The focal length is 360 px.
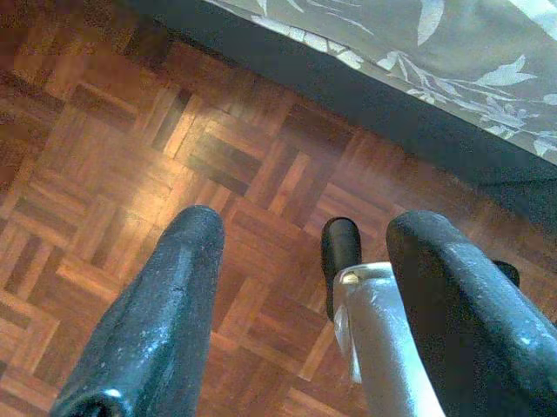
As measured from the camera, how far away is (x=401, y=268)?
0.097m

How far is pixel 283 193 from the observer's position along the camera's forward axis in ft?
2.170

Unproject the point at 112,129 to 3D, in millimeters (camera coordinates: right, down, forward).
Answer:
(-315, -146, 657)

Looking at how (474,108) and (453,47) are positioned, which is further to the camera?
(474,108)

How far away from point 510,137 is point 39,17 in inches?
31.32

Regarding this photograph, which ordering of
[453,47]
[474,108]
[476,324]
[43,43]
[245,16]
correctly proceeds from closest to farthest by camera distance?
[476,324] → [453,47] → [474,108] → [245,16] → [43,43]

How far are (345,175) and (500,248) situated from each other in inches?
12.85

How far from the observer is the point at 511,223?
66.1 cm

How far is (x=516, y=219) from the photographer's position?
2.162ft

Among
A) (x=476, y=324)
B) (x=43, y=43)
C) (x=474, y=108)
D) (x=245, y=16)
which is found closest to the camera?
(x=476, y=324)

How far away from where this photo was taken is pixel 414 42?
1.049 feet

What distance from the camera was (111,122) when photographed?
2.153 ft

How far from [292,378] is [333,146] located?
1.486 ft

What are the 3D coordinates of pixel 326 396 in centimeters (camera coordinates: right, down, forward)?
(8.9, 37.0, 68.1)

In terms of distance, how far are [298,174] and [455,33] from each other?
1.301 feet

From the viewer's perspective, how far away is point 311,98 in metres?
0.631

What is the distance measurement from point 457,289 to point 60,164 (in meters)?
0.750

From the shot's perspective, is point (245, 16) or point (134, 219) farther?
point (134, 219)

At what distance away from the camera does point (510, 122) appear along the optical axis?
0.364 m

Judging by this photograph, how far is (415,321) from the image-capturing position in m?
0.086

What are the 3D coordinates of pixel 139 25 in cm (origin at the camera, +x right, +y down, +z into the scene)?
(-26.1, -33.5, 64.7)

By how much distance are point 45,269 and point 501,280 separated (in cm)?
78.3

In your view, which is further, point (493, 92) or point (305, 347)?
point (305, 347)
